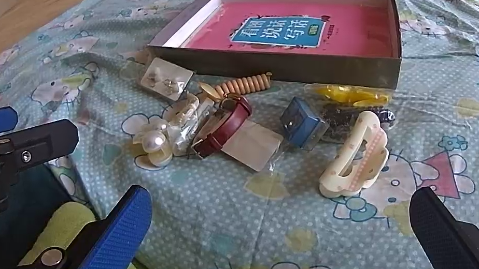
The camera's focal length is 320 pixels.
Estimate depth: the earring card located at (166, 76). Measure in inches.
14 inches
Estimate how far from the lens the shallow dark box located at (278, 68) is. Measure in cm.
34 centimetres
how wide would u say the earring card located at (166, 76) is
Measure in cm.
4 centimetres
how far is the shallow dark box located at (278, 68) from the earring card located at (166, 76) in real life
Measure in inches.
5 inches
